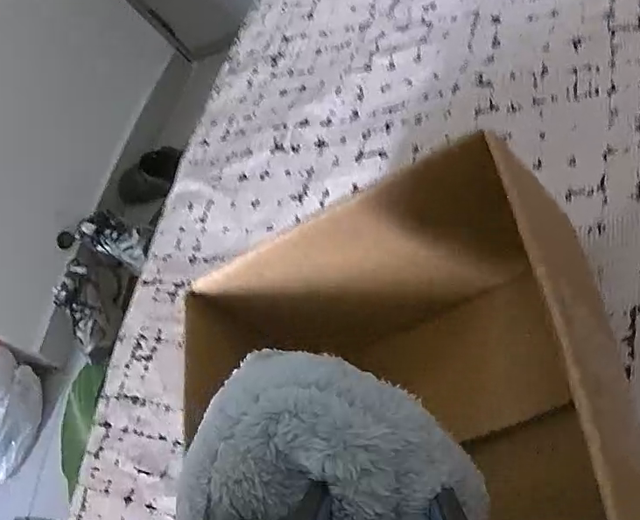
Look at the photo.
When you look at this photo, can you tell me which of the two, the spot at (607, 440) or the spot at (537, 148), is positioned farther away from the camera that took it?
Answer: the spot at (537, 148)
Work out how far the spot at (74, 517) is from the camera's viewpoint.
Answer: 37.5 centimetres
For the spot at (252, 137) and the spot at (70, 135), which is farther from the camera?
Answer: the spot at (70, 135)
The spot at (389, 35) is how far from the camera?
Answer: 45.6 centimetres
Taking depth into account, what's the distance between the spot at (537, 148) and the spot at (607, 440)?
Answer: 20.3 centimetres
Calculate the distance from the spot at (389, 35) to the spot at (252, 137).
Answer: 12.3 centimetres
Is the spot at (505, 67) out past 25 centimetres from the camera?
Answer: yes
